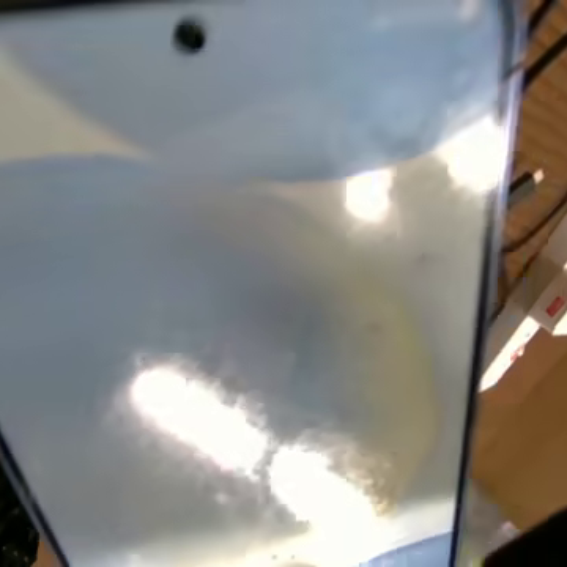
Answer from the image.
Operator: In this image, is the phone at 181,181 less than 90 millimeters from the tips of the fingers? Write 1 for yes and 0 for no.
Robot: 1
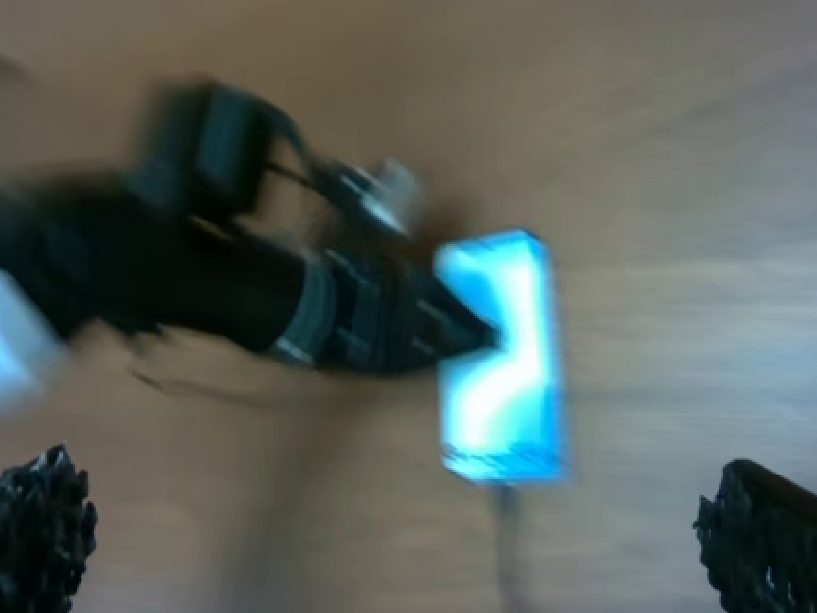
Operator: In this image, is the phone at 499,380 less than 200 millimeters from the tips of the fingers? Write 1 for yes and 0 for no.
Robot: 0
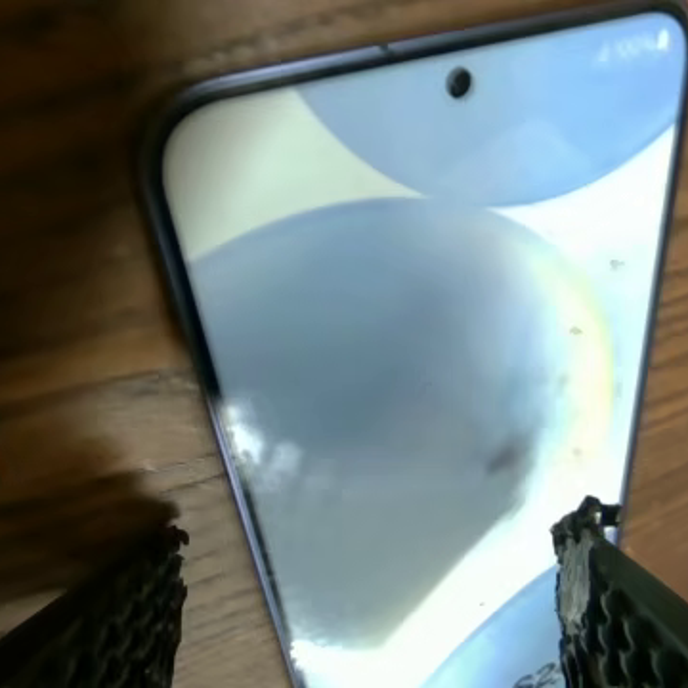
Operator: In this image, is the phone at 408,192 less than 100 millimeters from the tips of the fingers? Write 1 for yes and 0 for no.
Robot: 1
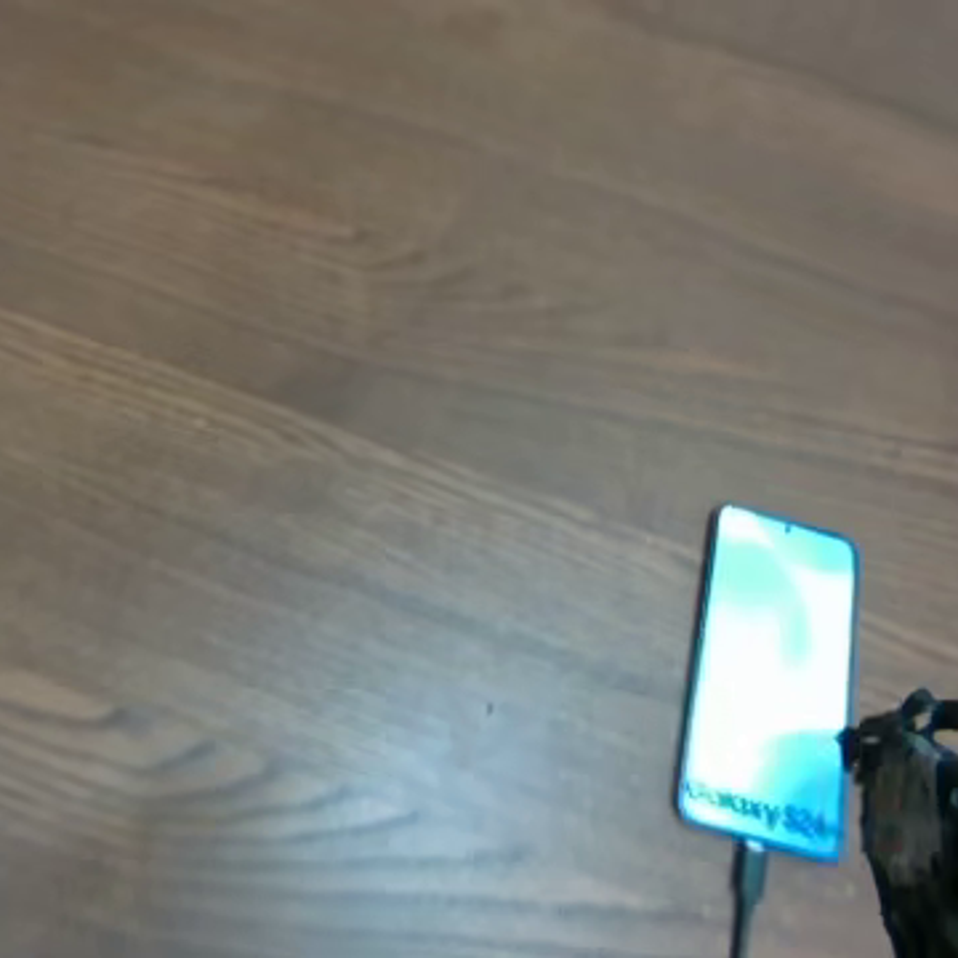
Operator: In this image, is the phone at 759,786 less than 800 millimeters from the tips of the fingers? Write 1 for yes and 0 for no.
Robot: 1
